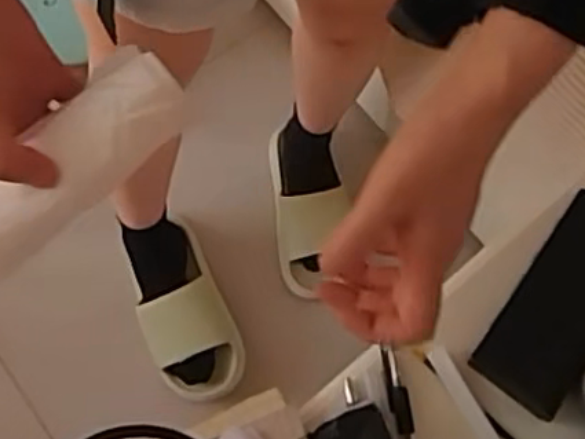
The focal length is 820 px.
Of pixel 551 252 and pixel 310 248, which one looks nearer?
pixel 551 252

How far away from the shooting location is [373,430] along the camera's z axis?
1.777ft

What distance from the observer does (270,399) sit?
1.837 ft

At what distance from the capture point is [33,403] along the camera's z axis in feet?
3.35

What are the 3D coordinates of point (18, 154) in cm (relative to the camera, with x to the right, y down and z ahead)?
(-12.3, -2.9, 36.7)

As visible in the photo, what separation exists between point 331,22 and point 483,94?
402 mm

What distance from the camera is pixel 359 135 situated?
1.16 m

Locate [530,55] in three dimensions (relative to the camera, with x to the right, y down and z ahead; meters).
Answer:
(0.101, -0.069, 0.339)

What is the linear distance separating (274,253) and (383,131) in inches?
9.14

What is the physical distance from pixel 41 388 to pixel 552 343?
2.216ft

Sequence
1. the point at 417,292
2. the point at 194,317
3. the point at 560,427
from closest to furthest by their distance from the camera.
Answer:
the point at 417,292 → the point at 560,427 → the point at 194,317

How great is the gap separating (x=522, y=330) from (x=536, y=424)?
0.200 ft

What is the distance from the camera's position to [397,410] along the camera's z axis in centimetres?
56.6

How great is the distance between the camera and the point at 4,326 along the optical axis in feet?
3.48

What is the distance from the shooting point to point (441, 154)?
350 millimetres

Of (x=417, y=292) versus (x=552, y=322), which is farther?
(x=552, y=322)

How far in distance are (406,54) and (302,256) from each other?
1.020 feet

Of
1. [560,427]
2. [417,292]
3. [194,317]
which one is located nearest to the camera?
[417,292]

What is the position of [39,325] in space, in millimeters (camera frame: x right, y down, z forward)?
(-317, 130, 1052)

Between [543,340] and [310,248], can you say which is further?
[310,248]

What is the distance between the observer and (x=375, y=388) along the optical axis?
1.860 feet

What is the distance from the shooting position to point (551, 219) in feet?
2.03

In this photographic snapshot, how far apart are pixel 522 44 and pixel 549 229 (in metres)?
0.30
